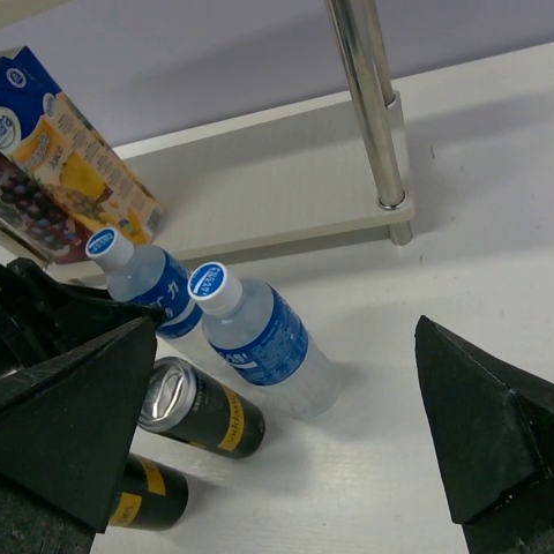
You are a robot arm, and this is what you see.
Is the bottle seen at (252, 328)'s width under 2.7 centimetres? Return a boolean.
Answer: false
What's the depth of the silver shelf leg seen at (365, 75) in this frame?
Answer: 34 centimetres
